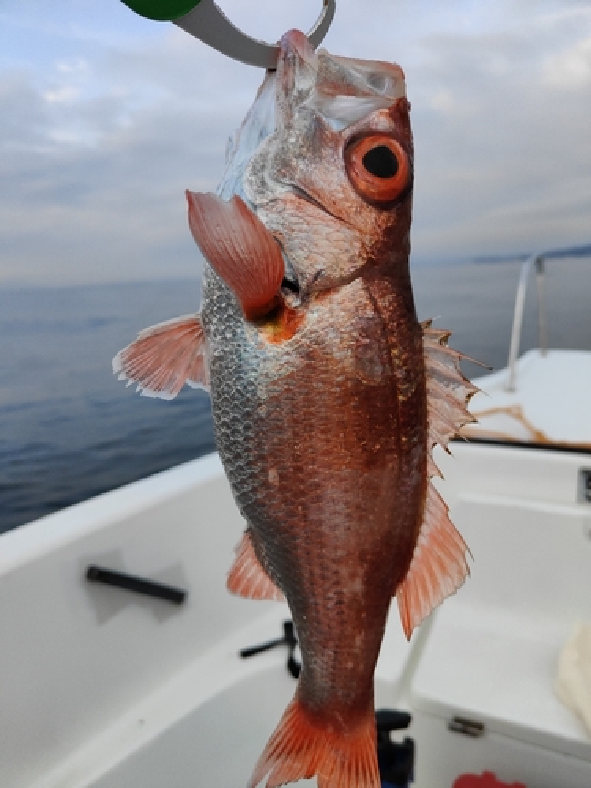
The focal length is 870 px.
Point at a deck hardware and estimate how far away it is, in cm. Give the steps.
Position in the image: (136, 583)
Opposite edges: (87, 571), (185, 596)
Apparent span = sqrt((185 - 87)^2 + (596 - 571)^2) = 101 px
Physical span ≈ 14.0 cm
Distance = focal length * physical span / apparent span = 870 * 14.0 / 101 = 120.6 cm
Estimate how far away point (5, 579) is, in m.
1.04
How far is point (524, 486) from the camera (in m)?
1.53
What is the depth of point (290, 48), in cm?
53.6
